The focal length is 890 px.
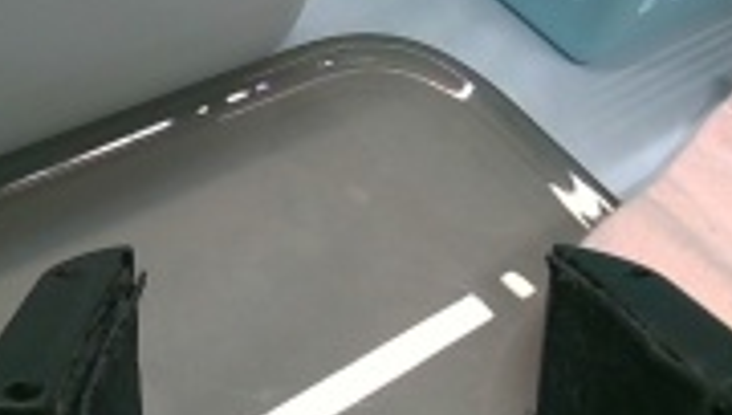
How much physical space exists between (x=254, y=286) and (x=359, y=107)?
0.061 metres

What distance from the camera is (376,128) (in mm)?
215

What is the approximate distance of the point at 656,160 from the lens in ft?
0.784

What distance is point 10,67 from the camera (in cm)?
15.6

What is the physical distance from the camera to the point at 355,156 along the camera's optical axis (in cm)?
20.8

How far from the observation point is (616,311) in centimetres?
8.9

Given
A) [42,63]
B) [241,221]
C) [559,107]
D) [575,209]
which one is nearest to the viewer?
[42,63]

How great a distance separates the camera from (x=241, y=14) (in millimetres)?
195

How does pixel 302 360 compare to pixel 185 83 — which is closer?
pixel 302 360

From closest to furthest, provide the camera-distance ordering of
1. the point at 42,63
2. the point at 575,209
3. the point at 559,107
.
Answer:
the point at 42,63
the point at 575,209
the point at 559,107

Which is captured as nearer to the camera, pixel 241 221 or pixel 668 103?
pixel 241 221

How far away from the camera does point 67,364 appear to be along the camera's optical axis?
7.4 cm

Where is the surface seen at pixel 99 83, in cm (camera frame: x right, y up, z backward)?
(-5.5, 2.6, -17.8)

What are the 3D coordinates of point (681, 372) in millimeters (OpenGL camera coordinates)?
(26, -14, -79)

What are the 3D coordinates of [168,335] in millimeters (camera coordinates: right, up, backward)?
(-38, -24, -164)

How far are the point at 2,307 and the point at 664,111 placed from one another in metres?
0.180

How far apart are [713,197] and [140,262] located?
0.144 m

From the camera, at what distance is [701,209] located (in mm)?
228

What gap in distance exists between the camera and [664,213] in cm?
21.6

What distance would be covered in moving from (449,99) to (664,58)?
3.04 inches

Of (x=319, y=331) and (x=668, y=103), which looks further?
(x=668, y=103)

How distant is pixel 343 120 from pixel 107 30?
0.065 metres

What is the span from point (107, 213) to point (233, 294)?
3.2 centimetres
